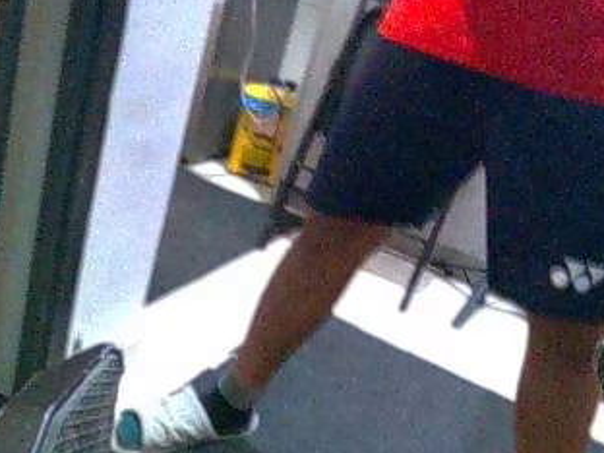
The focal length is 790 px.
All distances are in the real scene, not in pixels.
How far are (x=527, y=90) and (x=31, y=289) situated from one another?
0.678 metres

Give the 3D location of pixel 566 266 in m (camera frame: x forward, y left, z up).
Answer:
(0.910, -0.303, -0.046)

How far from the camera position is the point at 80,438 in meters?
0.090

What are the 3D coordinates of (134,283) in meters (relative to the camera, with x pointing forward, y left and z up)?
(1.237, 0.268, -0.092)

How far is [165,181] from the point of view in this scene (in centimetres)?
120.5

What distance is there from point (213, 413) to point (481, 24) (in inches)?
27.12

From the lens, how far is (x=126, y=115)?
104.7 centimetres

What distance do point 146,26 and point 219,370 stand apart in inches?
23.96

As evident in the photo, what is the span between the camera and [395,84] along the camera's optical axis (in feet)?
3.102

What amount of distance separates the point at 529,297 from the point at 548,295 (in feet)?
0.079

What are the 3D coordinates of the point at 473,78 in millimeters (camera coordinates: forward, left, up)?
(909, -195, 168)

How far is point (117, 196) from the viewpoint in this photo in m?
1.098

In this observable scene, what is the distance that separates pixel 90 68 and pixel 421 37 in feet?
1.312

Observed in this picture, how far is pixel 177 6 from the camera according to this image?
1.064 meters

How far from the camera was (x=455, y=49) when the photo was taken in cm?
90.1

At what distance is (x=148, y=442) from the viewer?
1.139 meters

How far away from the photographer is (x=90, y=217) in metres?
1.045
